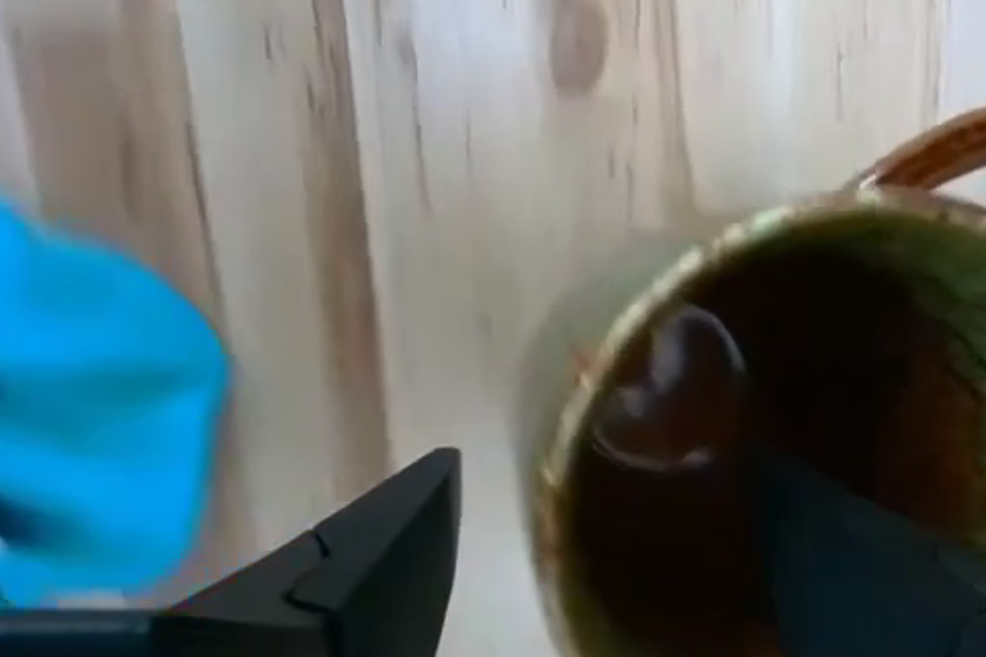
[request] How far does the hand have to reach forward to get level with the brown mug seen at [856, 404] (inches)? Answer in a sentence.
[reply] Projected onto the approach axis, the distance from the fingertips to the brown mug seen at [856, 404] comes to 1.9 inches.
[request] Is the brown mug seen at [856, 404] left or right of the gripper, and by how much (inches)? Answer in a sentence.
[reply] The off-center distance of the brown mug seen at [856, 404] from the gripper centerline is 2.4 inches right.
